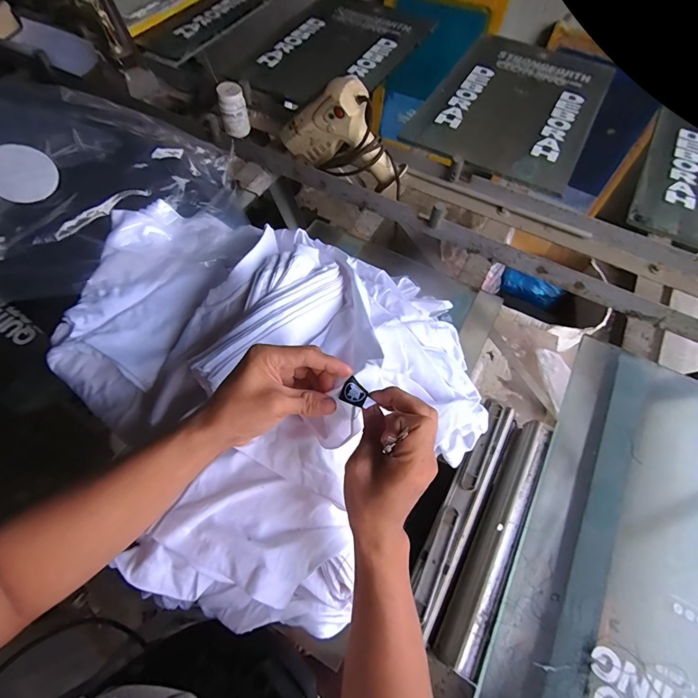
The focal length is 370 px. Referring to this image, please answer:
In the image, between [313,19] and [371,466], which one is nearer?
[371,466]

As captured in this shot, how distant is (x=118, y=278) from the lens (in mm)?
552

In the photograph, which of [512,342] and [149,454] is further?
[512,342]

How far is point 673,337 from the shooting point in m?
1.349

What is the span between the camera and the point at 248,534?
36.7cm

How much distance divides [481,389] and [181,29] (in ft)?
4.906

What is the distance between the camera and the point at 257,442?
1.298 ft

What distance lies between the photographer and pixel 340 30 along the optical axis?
1206 millimetres

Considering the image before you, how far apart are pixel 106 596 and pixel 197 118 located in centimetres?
150.8

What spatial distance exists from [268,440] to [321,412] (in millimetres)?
97

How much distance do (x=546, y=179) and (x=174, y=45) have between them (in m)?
1.186

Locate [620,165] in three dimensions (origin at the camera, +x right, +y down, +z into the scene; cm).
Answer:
(120.8, -81.5, 166.2)

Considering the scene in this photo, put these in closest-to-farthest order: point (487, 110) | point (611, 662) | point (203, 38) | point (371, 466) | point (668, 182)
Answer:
point (371, 466)
point (611, 662)
point (668, 182)
point (487, 110)
point (203, 38)

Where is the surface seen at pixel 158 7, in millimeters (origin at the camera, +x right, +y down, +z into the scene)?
(-604, -1085, 1186)

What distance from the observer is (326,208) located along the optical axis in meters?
2.058

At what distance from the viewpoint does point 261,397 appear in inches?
12.42

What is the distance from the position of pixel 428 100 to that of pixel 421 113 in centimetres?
6.1

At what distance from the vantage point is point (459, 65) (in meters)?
1.061

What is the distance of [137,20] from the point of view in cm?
115.7

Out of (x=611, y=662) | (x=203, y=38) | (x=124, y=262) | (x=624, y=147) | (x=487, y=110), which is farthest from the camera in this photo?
(x=624, y=147)

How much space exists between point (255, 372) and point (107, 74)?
3.803ft

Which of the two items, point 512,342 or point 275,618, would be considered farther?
point 512,342

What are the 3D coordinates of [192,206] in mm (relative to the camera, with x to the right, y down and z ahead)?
(-263, -239, 627)
